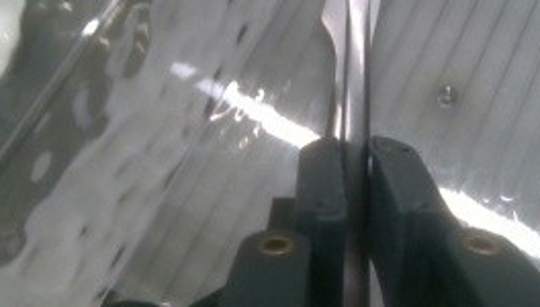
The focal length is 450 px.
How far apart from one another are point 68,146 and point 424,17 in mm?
133

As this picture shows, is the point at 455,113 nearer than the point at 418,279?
No

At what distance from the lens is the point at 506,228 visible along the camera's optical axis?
145 millimetres

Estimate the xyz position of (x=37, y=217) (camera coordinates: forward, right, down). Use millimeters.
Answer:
(108, -53, 15)

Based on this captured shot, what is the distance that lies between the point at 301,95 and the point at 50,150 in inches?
3.58

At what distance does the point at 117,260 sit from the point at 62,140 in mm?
62

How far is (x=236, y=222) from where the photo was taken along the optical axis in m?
0.159

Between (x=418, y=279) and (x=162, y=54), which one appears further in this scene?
(x=162, y=54)

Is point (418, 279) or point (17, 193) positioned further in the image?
point (17, 193)

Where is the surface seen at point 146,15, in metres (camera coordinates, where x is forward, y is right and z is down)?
(0.109, -0.029, -0.033)

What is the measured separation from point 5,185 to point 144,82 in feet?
0.134

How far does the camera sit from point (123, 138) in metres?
0.123

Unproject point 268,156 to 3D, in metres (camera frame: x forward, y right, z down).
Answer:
(0.163, 0.000, 0.001)

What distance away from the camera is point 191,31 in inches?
5.04

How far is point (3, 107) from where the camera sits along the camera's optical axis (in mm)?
139

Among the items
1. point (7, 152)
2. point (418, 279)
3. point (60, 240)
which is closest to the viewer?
point (418, 279)

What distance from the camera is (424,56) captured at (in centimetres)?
16.4

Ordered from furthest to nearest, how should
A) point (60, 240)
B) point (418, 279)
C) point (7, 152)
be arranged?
1. point (60, 240)
2. point (7, 152)
3. point (418, 279)

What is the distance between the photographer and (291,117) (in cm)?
16.5

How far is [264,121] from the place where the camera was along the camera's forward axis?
0.544ft

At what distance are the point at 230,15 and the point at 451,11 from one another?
0.087 meters

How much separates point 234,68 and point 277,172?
0.041 meters

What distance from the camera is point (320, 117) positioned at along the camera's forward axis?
6.45 inches
